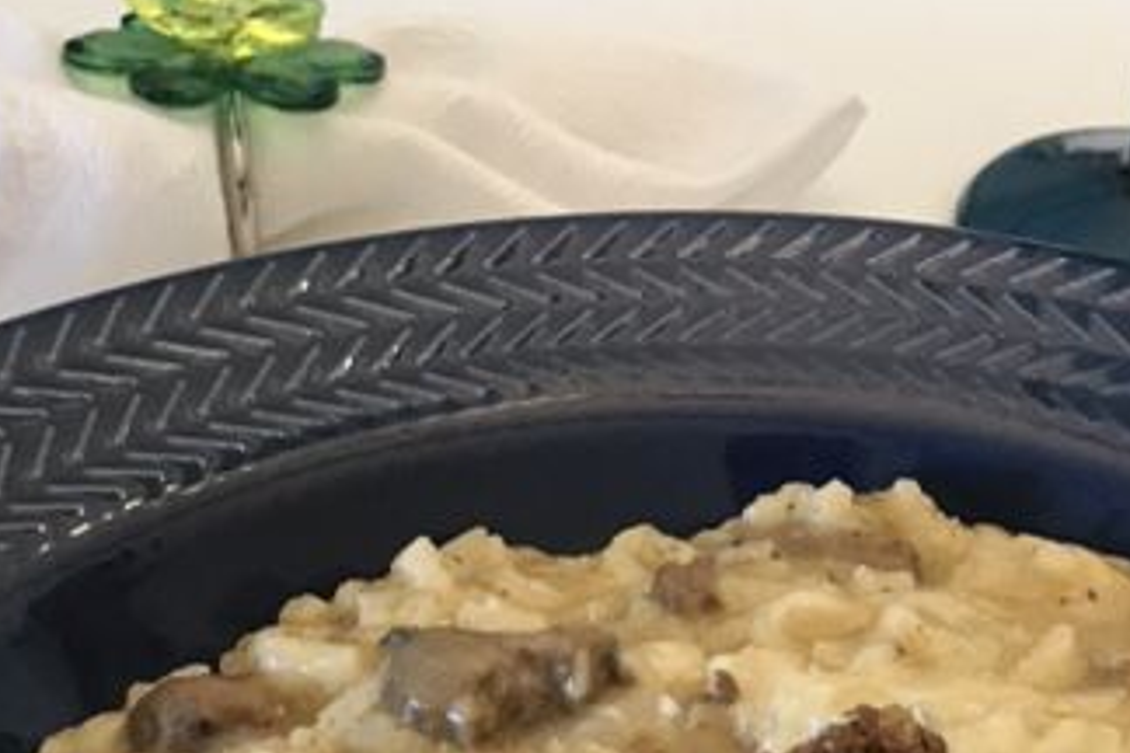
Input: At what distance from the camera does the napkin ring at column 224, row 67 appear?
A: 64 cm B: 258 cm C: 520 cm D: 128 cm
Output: A
